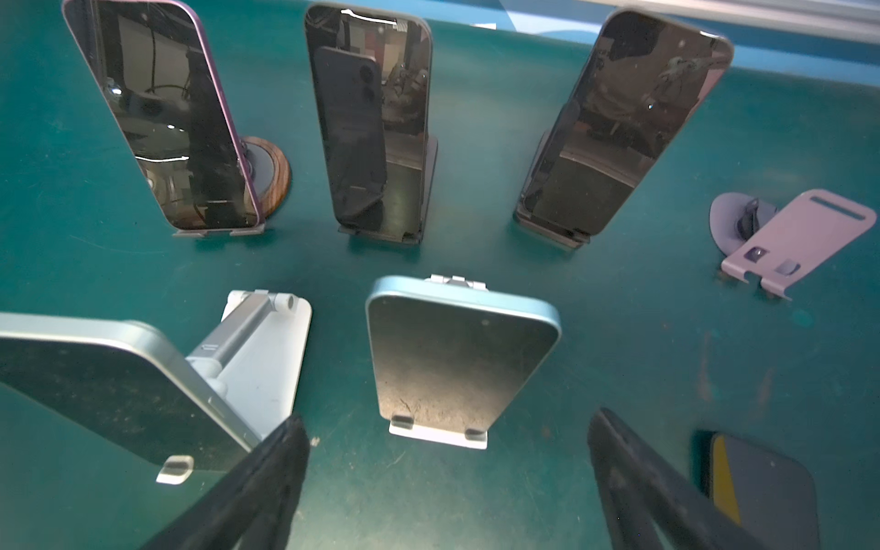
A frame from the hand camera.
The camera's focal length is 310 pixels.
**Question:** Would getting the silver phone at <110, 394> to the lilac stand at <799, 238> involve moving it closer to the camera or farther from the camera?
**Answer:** farther

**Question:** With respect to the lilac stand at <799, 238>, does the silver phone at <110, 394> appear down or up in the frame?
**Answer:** down

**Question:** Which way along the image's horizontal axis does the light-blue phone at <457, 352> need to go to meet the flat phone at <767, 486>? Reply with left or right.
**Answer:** right

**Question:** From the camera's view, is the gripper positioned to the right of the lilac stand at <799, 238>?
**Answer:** no

